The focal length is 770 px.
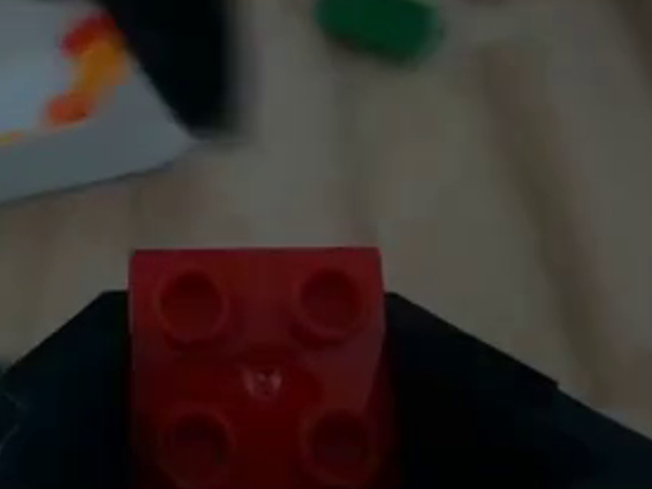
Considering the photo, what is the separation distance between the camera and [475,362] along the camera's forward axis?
0.09 m

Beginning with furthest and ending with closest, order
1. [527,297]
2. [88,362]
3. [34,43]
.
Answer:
[34,43] → [527,297] → [88,362]

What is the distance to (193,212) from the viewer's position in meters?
0.42

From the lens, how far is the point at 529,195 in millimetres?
375

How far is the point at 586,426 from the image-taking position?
75mm

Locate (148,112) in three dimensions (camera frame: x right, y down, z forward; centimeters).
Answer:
(-9.5, -7.0, 40.0)

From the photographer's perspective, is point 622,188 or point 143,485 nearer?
point 143,485

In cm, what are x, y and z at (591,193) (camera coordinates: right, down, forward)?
(11.5, -2.4, 36.8)

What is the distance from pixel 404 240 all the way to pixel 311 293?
0.945ft

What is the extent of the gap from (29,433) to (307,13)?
440mm

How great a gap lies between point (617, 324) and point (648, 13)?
0.17 m

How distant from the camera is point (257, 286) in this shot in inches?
3.64

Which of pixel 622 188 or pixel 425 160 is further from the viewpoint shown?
pixel 425 160

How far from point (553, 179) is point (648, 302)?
70 mm

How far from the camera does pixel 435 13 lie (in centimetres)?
42.5

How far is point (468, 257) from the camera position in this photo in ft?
1.21

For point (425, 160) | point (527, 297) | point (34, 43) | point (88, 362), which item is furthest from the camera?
point (34, 43)

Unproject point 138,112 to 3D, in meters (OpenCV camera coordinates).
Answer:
(-0.100, -0.070, 0.397)

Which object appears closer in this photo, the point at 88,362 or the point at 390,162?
the point at 88,362

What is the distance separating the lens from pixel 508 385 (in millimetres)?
82

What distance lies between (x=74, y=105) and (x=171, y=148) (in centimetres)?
8.0

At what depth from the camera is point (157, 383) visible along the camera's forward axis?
88 millimetres

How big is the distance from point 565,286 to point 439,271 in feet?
0.17
